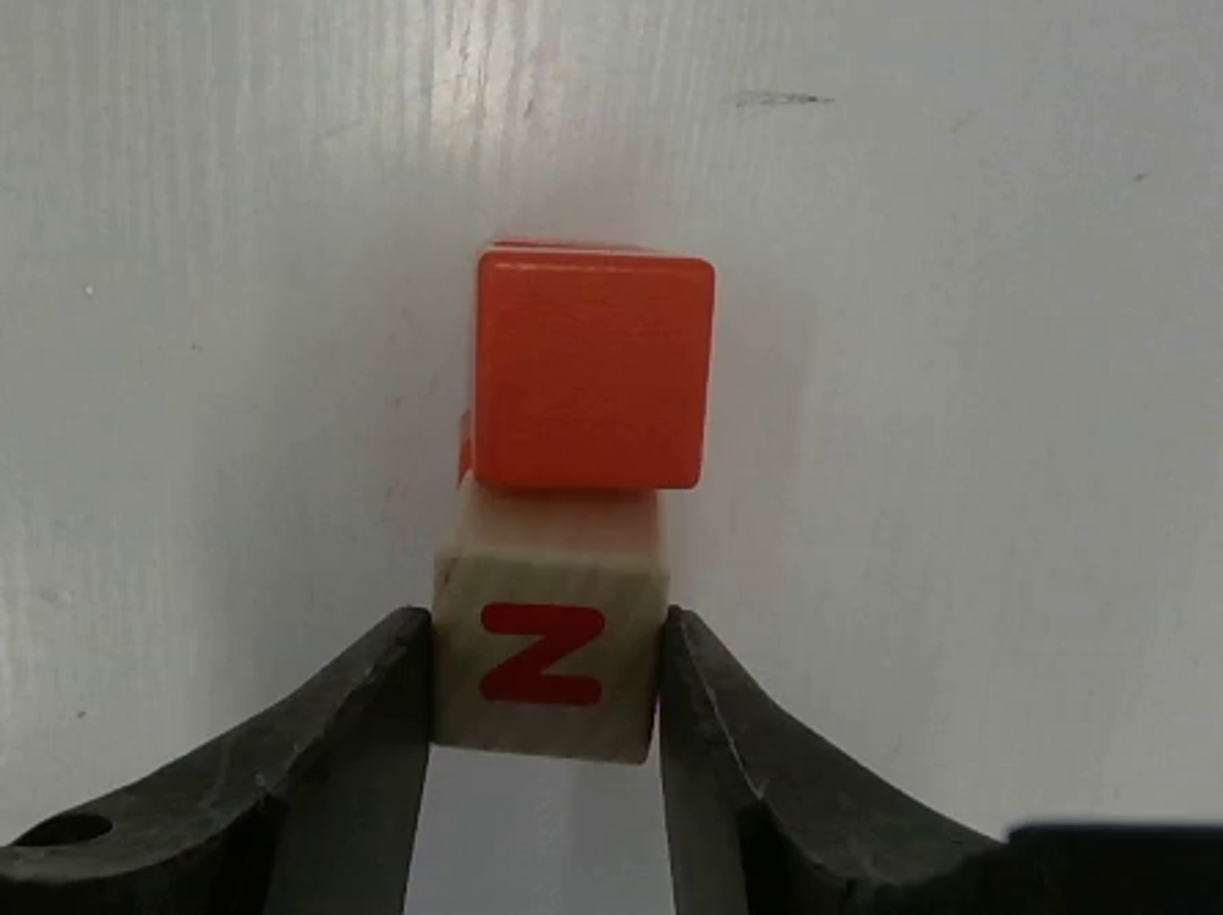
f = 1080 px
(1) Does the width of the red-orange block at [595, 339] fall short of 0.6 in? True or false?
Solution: false
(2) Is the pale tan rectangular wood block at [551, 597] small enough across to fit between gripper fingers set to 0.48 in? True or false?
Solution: false
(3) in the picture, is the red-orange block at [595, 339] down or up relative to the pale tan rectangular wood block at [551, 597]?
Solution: up
